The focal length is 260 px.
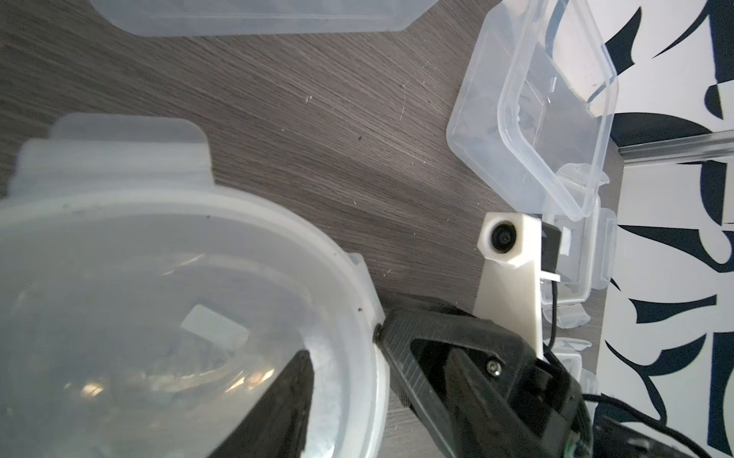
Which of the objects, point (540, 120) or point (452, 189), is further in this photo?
point (540, 120)

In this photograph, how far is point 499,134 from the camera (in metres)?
0.200

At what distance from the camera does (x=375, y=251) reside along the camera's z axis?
0.193 meters

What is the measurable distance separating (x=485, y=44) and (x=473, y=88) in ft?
0.145

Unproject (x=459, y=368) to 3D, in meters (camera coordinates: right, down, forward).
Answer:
(0.029, 0.045, 0.083)

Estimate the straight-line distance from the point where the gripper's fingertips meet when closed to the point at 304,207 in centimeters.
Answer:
9.9

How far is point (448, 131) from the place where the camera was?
22.5 centimetres

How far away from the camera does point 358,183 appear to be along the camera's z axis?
182mm

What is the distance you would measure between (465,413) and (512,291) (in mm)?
92

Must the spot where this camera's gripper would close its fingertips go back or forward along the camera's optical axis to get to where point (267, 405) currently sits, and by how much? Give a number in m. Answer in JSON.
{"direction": "back", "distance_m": 0.028}

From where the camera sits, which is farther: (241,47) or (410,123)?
(410,123)

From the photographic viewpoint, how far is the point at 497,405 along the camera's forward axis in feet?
0.222

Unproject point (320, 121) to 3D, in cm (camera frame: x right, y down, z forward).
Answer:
(-3.3, -6.0, 16.5)

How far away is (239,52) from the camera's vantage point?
0.137 m

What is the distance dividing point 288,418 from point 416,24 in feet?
0.793

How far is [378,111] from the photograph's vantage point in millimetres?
188

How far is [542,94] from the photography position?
0.315 m

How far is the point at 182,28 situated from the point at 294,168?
80mm

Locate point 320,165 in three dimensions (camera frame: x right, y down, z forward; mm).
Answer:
(-33, -34, 167)

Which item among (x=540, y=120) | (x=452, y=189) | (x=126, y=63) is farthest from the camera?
(x=540, y=120)

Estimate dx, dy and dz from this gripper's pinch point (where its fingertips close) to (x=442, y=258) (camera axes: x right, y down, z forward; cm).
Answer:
(6.4, -1.9, 13.6)

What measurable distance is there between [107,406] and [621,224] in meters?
0.838

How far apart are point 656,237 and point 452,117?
2.044 feet

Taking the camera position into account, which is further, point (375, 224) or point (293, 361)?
point (375, 224)

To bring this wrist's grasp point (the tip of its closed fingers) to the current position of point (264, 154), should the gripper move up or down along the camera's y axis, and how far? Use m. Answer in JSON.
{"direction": "up", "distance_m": 0.087}

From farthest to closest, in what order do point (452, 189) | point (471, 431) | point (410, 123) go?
1. point (452, 189)
2. point (410, 123)
3. point (471, 431)

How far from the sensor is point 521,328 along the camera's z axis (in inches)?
5.63
